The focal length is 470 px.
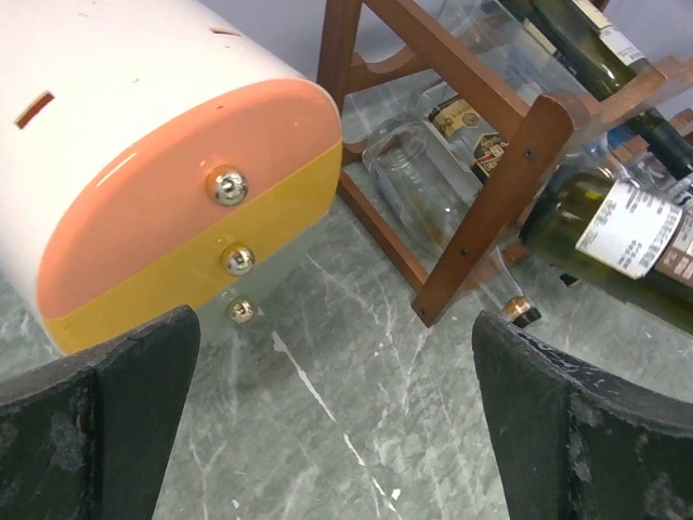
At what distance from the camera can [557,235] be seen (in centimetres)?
32.0

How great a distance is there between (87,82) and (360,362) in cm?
31.1

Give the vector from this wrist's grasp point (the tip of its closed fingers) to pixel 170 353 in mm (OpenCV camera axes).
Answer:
(-43, 7, -23)

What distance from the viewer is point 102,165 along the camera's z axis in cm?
21.0

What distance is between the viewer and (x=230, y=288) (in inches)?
14.01

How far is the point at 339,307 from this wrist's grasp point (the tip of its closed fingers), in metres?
0.316

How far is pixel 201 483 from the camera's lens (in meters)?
0.365

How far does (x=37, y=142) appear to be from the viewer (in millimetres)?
220

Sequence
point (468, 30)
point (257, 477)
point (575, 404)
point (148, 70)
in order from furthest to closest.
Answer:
point (468, 30) > point (257, 477) > point (148, 70) > point (575, 404)

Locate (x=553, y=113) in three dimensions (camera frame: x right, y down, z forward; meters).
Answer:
(0.114, -0.080, 0.253)

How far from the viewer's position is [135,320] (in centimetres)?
28.7

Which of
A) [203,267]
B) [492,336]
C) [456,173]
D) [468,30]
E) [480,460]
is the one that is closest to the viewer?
[492,336]

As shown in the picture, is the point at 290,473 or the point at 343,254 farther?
the point at 343,254

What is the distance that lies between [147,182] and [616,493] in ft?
0.720

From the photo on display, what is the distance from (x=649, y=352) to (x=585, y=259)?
258mm

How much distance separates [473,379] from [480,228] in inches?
6.85

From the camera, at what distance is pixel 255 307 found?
42.7 cm

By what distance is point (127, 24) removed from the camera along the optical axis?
25.4 cm

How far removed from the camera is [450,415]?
0.424 metres

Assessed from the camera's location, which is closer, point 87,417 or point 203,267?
point 87,417

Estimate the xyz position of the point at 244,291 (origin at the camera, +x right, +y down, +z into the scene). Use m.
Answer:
(-0.083, 0.026, 0.380)

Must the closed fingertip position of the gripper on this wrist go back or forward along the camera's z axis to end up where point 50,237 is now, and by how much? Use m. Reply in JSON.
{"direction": "forward", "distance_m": 0.063}

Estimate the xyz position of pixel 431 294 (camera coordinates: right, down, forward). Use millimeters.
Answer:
(80, 32, 437)

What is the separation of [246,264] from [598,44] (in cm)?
40.1

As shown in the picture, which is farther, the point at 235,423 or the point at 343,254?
the point at 343,254

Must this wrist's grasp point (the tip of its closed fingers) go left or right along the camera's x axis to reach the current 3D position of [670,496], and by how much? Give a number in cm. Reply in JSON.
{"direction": "right", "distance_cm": 4.4}
